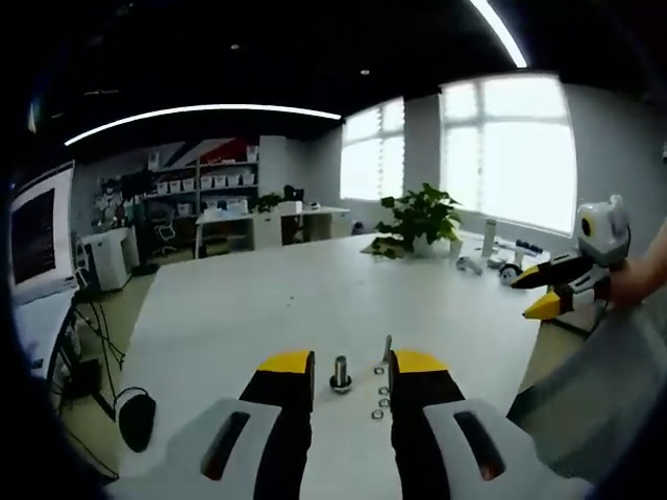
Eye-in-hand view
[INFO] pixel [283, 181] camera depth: 216.1 inches
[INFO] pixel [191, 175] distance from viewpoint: 160.5 inches
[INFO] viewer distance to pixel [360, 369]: 14.1 inches
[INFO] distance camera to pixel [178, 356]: 12.3 inches
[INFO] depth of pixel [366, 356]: 15.5 inches
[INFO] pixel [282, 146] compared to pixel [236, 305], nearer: pixel [236, 305]
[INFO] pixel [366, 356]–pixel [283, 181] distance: 228.5 inches
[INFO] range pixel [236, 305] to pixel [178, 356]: 9.7 inches
